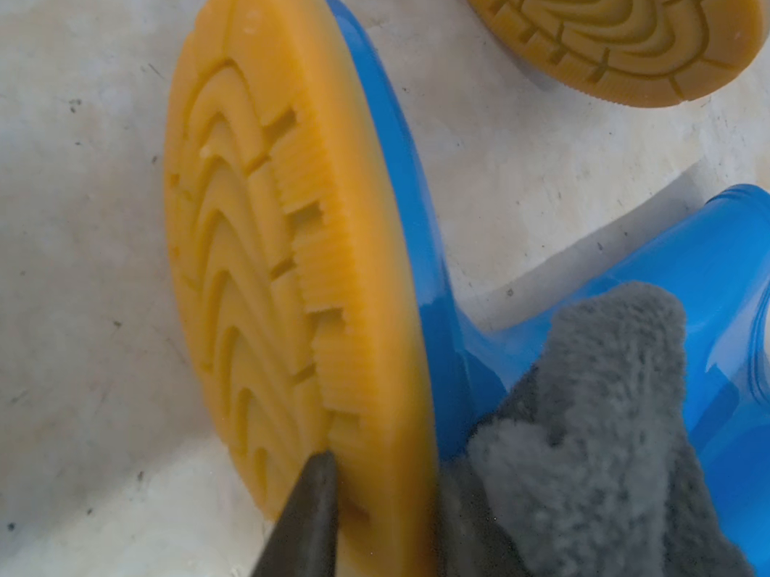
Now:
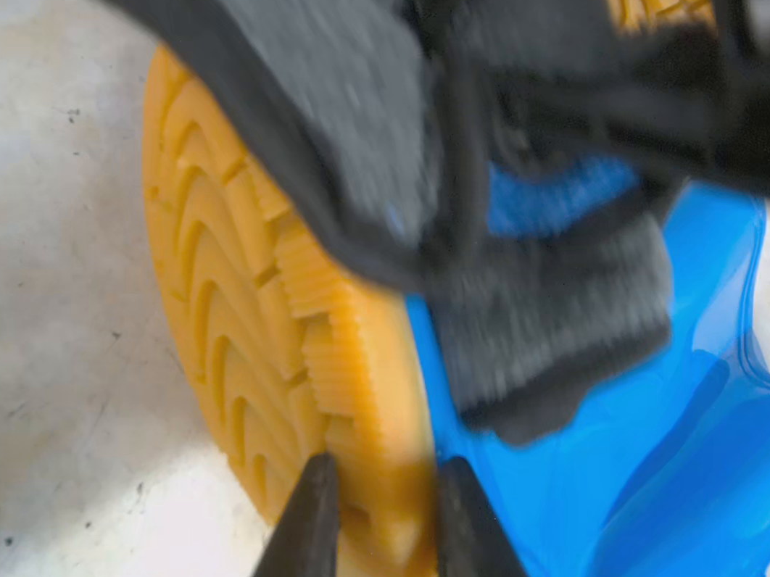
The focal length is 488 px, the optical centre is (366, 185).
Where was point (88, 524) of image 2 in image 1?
[90, 511]
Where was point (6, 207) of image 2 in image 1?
[8, 196]
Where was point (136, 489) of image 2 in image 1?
[137, 477]
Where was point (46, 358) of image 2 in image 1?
[47, 346]
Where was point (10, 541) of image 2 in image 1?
[12, 527]
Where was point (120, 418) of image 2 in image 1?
[121, 407]
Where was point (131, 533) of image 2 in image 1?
[132, 520]
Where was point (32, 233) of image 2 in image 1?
[34, 222]
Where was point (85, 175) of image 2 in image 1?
[86, 165]
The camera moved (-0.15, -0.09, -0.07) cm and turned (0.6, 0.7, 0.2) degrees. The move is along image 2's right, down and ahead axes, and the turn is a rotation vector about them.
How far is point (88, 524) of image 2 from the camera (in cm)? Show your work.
Same point in image 1: (90, 511)
Lens distortion: small, but non-square pixels can throw off triangulation
Depth ≈ 11.9 cm
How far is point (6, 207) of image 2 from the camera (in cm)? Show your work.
Same point in image 1: (8, 196)
Lens distortion: small
Corrected for the turn = (8, 196) rotated by (-0.6, -0.7, -0.2) degrees = (-1, 203)
Shift in x = -1 - 6 = -7 px, too small to triangulate
Depth ≈ 12.3 cm
